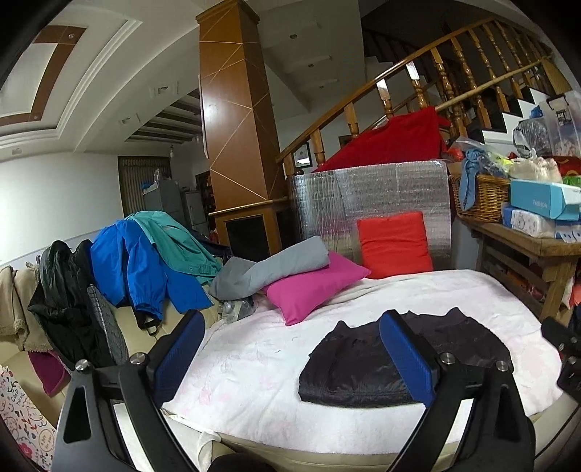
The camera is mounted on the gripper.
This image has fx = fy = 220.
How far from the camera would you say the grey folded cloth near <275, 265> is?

91.7 cm

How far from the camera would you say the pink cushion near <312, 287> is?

81.6 cm

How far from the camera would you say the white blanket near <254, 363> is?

59.8 cm

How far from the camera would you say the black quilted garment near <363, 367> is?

42.9 cm

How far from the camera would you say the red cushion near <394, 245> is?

112.0 cm

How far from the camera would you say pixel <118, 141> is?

275.3 cm

